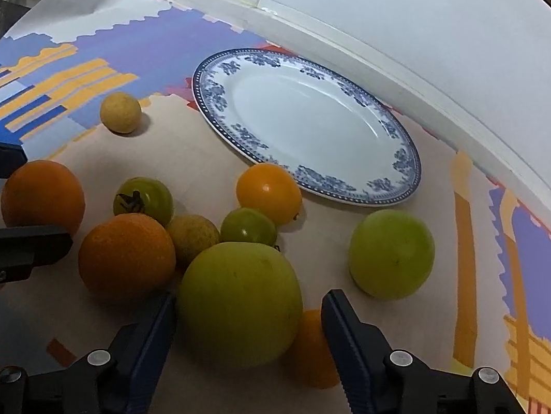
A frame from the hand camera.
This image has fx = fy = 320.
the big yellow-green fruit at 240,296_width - 4.4 centimetres
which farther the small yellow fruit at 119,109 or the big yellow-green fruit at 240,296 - The small yellow fruit
